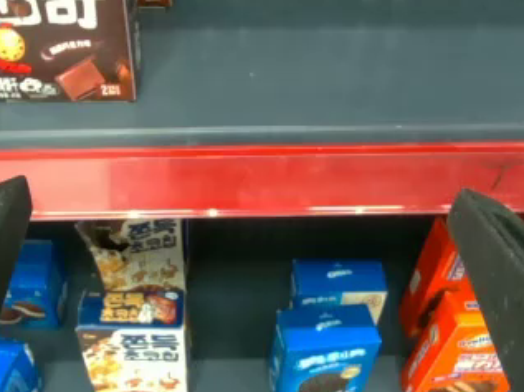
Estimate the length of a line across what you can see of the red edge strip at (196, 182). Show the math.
Real size ≈ 3.8 cm
Edges: (196, 148), (197, 216)
Apparent size = √((197 − 196)² + (216 − 148)²) = 68 px
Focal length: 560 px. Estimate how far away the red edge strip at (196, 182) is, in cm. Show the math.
Depth = focal length × real size / apparent size = 560 × 3.8 / 68 = 31.3 cm
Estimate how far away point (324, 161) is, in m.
0.302
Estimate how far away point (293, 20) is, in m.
0.399
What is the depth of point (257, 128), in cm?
30.7
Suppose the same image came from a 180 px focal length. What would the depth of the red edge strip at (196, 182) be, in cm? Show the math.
Depth = focal length × real size / apparent size = 180 × 3.8 / 68 = 10.1 cm
